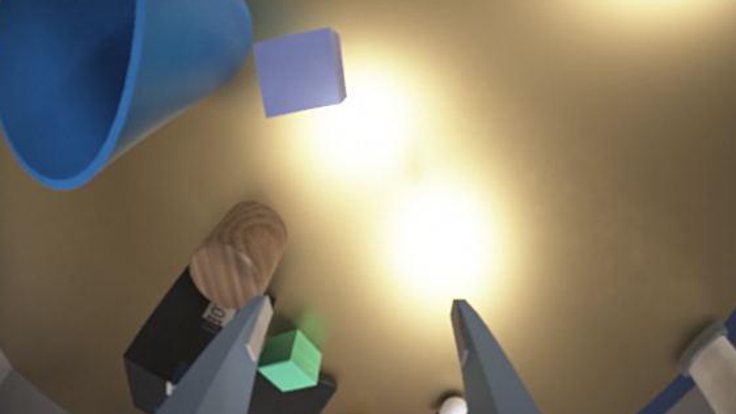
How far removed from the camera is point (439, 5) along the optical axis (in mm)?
127

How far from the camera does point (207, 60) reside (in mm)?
93

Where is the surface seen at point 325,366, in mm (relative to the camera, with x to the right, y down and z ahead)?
(-35, 124, 231)

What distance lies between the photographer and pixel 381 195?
0.554 ft

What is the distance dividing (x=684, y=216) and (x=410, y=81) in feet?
0.776

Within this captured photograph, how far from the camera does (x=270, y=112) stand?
122 mm

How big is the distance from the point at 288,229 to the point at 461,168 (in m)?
0.100

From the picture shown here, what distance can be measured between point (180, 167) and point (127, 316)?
0.174 m

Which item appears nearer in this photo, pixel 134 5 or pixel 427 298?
pixel 134 5

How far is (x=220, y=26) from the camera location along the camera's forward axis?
0.094m

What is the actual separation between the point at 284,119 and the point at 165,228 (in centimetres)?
11.2

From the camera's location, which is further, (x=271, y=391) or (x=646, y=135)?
(x=271, y=391)

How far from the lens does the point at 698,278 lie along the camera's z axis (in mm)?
193

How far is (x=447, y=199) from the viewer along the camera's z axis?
16.9 centimetres

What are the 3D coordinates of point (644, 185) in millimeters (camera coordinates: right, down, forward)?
(182, -14, 158)

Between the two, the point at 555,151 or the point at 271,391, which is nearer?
the point at 555,151

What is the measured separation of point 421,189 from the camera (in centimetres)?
16.7
